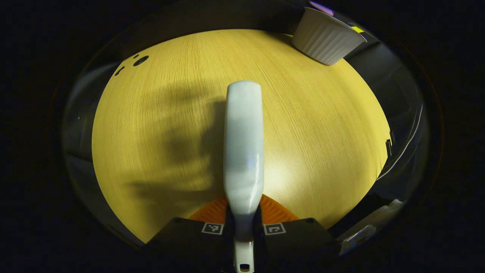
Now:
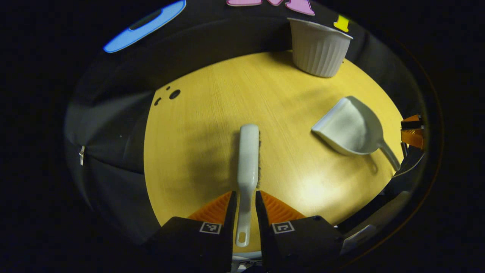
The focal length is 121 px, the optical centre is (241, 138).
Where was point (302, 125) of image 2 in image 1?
[307, 105]
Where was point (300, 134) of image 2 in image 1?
[305, 116]
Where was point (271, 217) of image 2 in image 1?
on the gripper
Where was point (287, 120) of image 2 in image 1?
[289, 97]
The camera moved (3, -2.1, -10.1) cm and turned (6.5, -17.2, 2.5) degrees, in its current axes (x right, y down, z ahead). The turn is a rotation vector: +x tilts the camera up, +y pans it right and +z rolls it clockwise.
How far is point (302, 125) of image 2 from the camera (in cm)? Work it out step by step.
Same point in image 1: (307, 105)
Lens distortion: too large to triangulate
Estimated depth: about 25.8 cm
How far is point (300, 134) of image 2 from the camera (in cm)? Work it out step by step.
Same point in image 1: (305, 116)
Lens distortion: too large to triangulate
Estimated depth: about 25.2 cm
